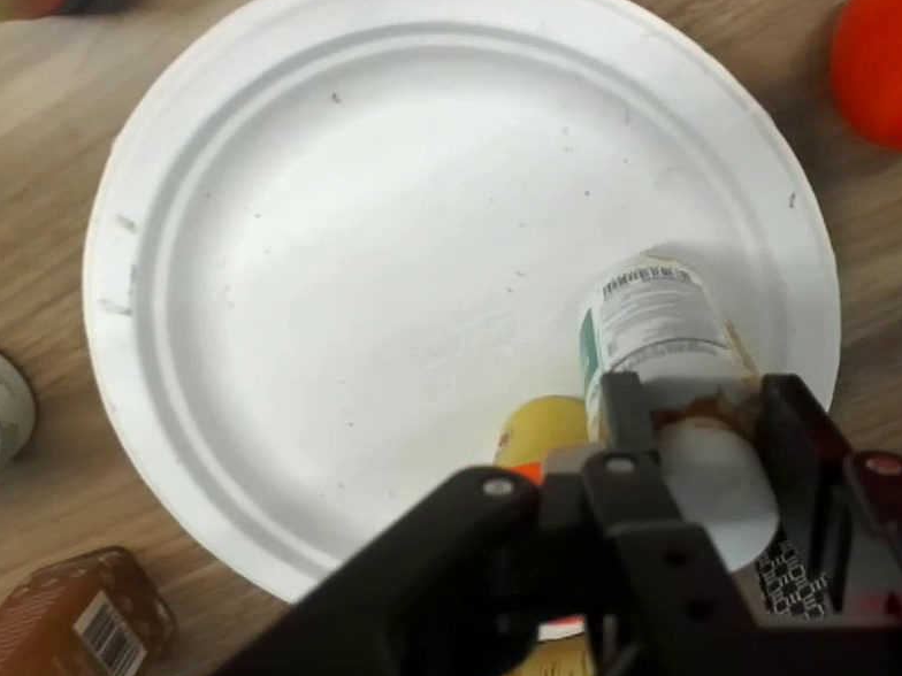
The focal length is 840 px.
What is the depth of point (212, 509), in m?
0.269
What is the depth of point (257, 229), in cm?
25.2
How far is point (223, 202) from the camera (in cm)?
24.3
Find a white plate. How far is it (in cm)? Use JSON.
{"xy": [442, 128], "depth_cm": 23.9}
